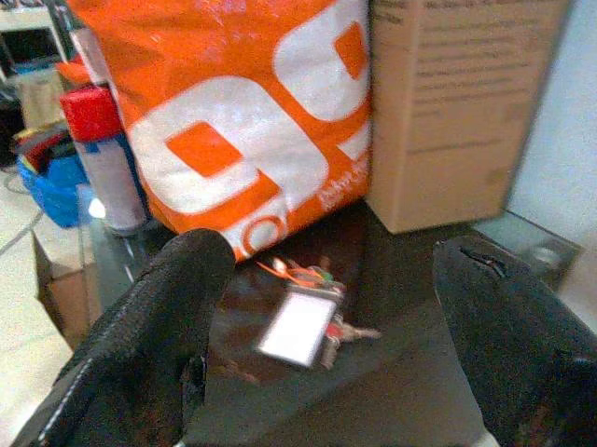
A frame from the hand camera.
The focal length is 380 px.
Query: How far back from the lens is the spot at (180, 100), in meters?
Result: Maybe 0.361 meters.
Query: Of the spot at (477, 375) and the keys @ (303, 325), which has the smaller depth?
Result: Should be the spot at (477, 375).
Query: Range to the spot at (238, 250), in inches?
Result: Approximately 17.7 inches.
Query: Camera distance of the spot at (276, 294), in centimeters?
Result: I'd estimate 42.0 centimeters.
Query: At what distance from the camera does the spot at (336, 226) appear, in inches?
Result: Depth: 20.4 inches.
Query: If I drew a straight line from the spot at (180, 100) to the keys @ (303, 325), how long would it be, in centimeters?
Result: I'd say 25.0 centimeters.
